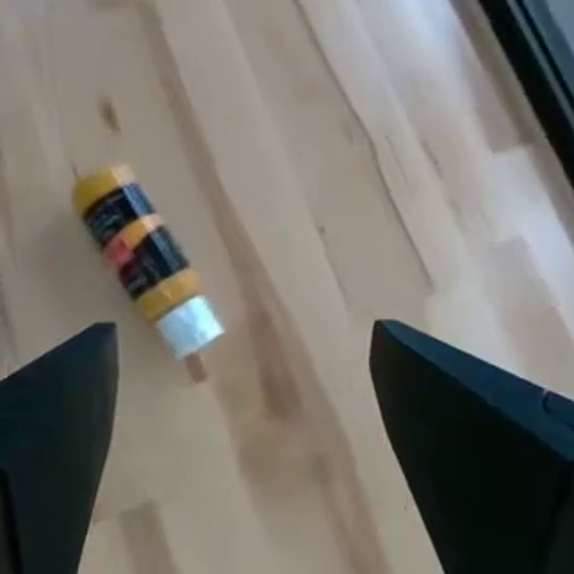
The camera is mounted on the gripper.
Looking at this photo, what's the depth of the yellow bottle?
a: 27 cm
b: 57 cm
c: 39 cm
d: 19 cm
a: 27 cm
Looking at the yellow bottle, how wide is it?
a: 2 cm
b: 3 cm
b: 3 cm
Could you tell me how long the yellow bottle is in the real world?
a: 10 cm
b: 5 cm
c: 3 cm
a: 10 cm
